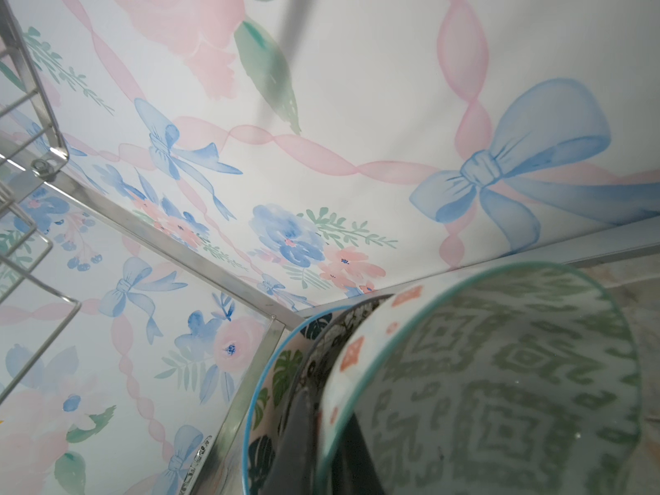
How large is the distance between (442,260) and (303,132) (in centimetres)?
20.4

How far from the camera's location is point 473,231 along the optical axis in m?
0.27

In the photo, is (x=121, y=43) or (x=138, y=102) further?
(x=138, y=102)

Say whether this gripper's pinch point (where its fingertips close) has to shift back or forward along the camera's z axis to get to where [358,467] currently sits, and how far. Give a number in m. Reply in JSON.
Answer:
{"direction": "back", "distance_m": 0.033}

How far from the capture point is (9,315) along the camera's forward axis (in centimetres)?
56.0

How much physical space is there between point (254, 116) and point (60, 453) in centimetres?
74.6

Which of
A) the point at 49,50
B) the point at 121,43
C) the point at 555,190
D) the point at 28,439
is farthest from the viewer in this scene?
the point at 28,439

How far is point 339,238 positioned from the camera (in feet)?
1.27

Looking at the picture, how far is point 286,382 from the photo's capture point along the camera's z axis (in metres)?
0.14

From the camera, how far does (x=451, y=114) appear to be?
0.655 ft

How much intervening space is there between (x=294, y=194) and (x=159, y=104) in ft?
0.61

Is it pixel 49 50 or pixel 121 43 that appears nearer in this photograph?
pixel 121 43

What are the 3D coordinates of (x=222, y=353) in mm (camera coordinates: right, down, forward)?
(-290, 266, 738)

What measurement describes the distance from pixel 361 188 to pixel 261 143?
0.397 feet

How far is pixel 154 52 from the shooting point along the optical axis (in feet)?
0.88

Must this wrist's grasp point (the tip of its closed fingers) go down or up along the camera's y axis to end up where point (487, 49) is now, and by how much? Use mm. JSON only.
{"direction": "up", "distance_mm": 159}

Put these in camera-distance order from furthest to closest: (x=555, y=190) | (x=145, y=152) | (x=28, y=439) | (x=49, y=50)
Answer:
(x=28, y=439)
(x=145, y=152)
(x=49, y=50)
(x=555, y=190)

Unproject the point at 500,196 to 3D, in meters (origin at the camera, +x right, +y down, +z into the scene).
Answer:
(0.141, -0.040, 0.233)

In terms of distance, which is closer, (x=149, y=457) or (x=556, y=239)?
(x=556, y=239)

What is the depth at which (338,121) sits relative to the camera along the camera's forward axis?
0.24 m

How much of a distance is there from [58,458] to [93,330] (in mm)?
236

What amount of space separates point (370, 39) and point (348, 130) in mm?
71

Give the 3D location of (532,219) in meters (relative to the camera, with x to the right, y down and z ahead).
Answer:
(0.169, -0.022, 0.236)

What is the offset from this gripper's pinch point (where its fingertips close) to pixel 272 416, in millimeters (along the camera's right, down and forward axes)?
(-25, 25, 37)

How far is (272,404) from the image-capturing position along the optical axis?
133mm

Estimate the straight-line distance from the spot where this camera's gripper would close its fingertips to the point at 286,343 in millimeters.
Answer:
55

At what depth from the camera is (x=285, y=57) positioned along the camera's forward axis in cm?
21.9
